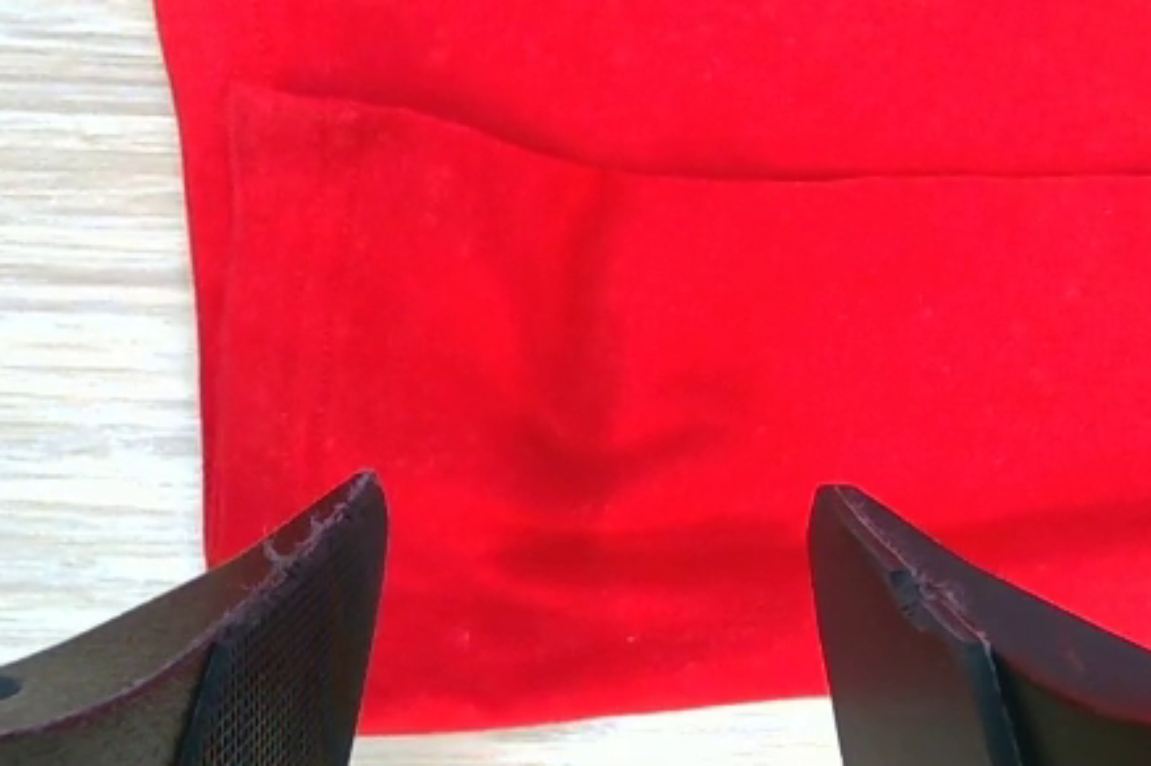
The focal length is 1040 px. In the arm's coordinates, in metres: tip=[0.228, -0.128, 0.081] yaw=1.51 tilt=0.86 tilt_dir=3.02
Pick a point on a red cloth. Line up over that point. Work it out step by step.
Red cloth: at (699, 135)
Spot straight below the gripper: (585, 465)
Gap right in the image ≈ 0.024 m
Gap up in the image ≈ 0.069 m
Image right, in the arm's axes = (cos(yaw), sin(yaw)) = (cos(1.51), sin(1.51)) = (0.061, 0.998)
Image up, in the arm's axes = (-sin(yaw), cos(yaw)) = (-0.998, 0.061)
Move = gap right × image right + gap up × image up = 0.024 × (0.061, 0.998) + 0.069 × (-0.998, 0.061) = (-0.067, 0.028) m
Target = tip + move = (0.228, -0.128) + (-0.067, 0.028) = (0.161, -0.100) m
Distance to move = √((-0.067)² + 0.028²) = 0.073 m
Lined up before moving (within 0.02 m)? 0.073 ≥ 0.02, so no
